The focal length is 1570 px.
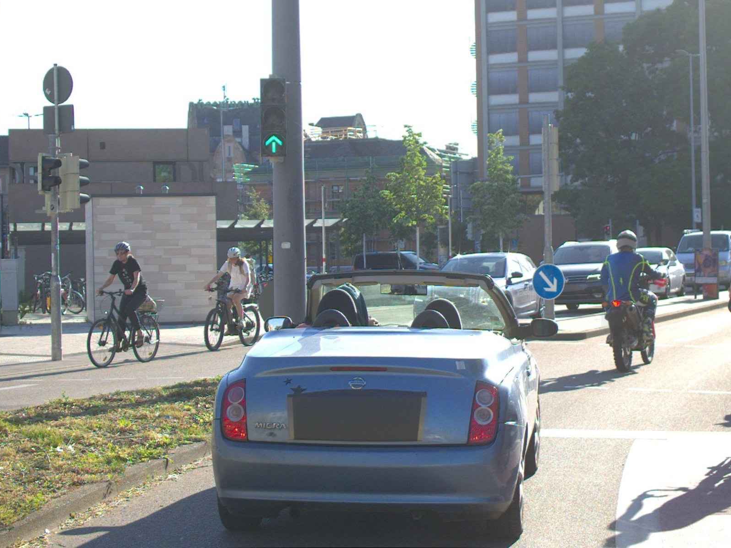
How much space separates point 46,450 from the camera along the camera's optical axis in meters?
10.7

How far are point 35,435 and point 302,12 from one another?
636 cm

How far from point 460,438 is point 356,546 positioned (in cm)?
92

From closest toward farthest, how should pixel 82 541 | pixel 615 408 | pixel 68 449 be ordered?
pixel 82 541
pixel 68 449
pixel 615 408

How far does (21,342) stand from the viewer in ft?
89.6

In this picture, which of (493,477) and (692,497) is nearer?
(493,477)

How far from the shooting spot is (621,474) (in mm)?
10810

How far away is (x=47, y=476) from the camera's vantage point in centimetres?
978

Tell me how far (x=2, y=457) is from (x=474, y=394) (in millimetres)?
4008

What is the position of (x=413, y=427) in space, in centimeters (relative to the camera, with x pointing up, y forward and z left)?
(-75, 772, -24)

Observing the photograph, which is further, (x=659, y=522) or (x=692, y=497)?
(x=692, y=497)

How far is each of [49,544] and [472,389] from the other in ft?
7.67

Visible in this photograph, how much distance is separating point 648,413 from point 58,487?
7014 millimetres

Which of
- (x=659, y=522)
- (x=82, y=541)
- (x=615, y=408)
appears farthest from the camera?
(x=615, y=408)

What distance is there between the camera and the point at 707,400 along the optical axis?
52.8 ft

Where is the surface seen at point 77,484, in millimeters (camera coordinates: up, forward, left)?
(-1268, 9469, 1745)

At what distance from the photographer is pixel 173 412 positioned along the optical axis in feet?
42.9

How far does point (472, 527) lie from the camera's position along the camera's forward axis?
7.73 meters

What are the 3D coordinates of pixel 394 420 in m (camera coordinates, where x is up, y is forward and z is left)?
(-0.73, 7.86, -0.15)

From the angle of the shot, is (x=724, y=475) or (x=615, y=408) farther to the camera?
(x=615, y=408)

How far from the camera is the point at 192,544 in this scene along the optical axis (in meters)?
8.16

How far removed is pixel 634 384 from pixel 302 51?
5.37 metres

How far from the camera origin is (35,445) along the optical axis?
1095 centimetres
